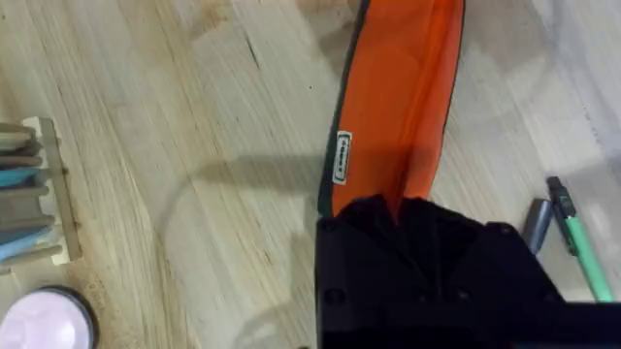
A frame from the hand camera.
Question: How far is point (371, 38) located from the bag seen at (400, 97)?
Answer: 5.6 cm

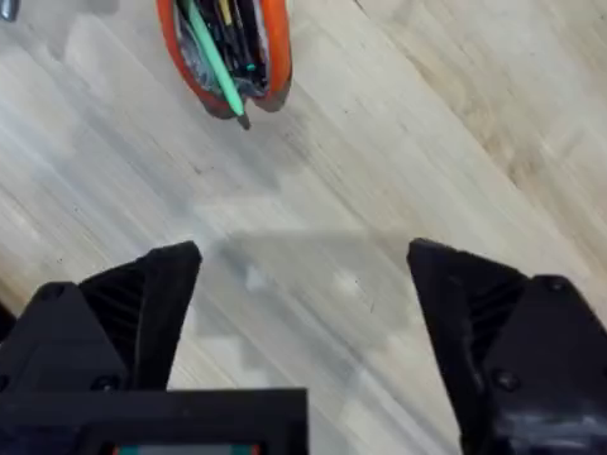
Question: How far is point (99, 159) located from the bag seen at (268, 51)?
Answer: 17.8 cm

